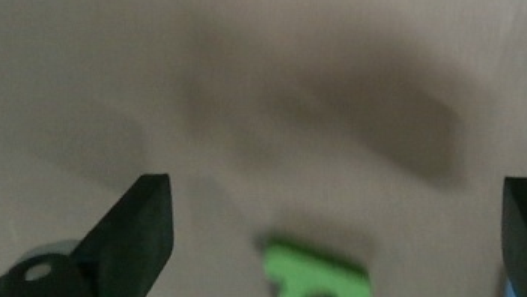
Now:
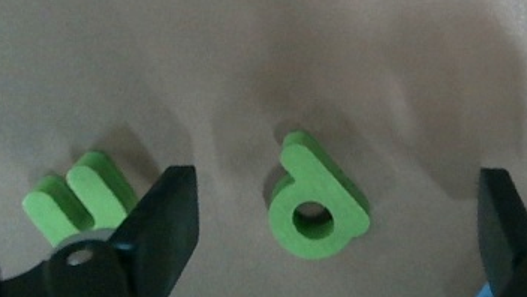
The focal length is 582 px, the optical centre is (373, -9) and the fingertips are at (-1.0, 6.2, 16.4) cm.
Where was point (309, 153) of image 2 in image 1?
[294, 252]
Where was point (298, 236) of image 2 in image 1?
out of view
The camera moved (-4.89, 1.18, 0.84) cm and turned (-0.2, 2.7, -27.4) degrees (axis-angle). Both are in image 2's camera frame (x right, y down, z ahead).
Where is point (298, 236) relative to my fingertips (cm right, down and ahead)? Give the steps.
In image 1: out of view, so can't triangulate
Estimated depth ~ 15.7 cm
Right of the camera = (x - centre x) * depth / focal length = (298 - 373) * 15.7 / 582 = -2.0 cm
Down from the camera = (y - centre y) * depth / focal length = (236 - (-9)) * 15.7 / 582 = 6.6 cm
Offset = (right, down, depth) - fingertips = (-2.0, 6.6, 15.7) - (-1.0, 6.2, 16.4) = (-1.0, 0.4, -0.7) cm
Would closing now pinch that exact spot? yes
